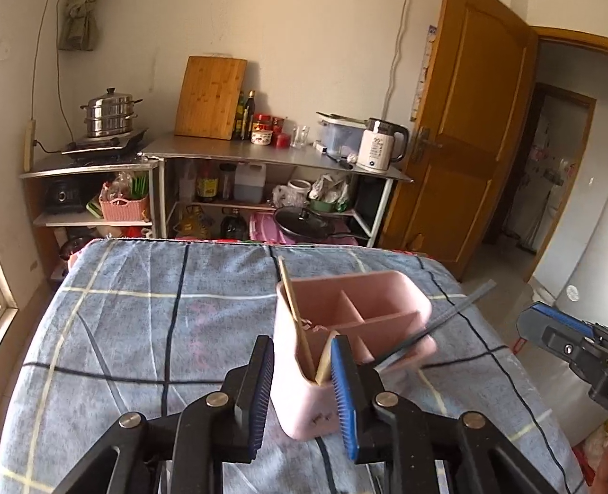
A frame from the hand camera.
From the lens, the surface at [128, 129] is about 42.6 in away.
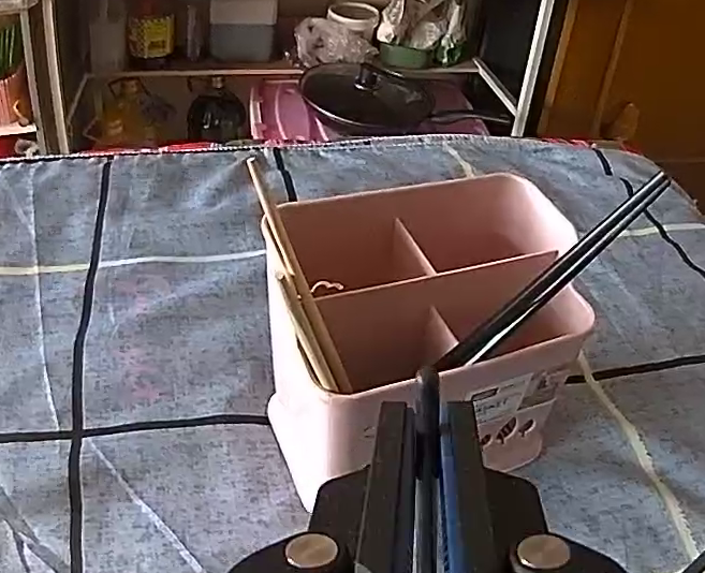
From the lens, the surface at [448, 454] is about 4.2 in away.
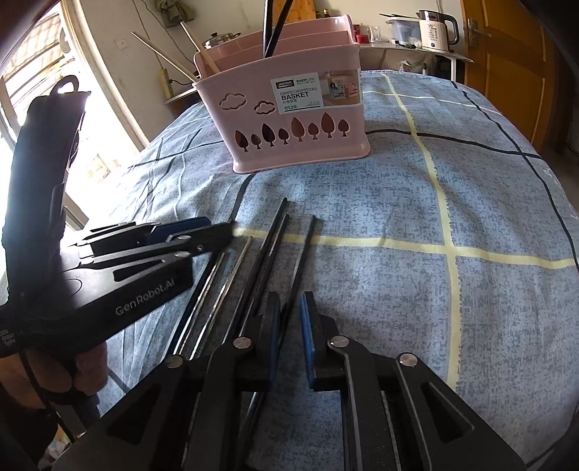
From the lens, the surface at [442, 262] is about 4.5 in away.
